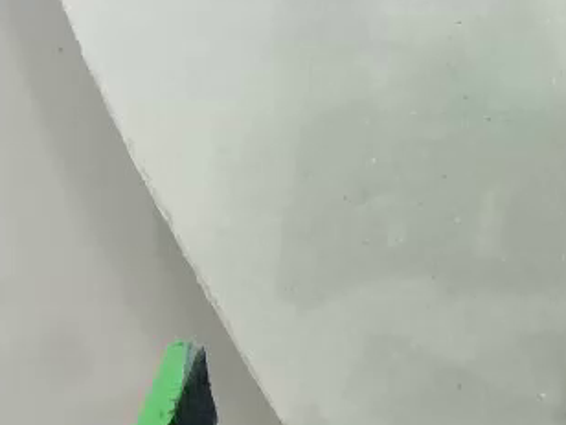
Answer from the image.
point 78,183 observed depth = 10.9 in
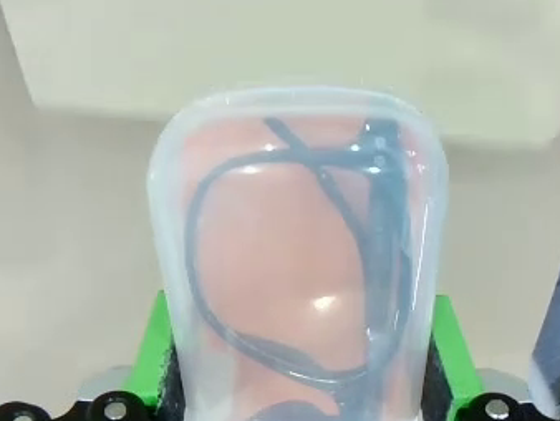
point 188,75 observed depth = 12.9 in
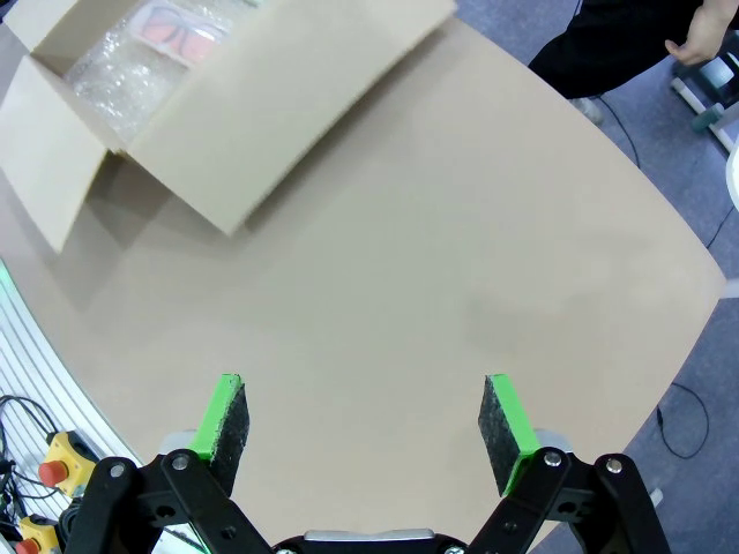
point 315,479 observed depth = 14.7 in
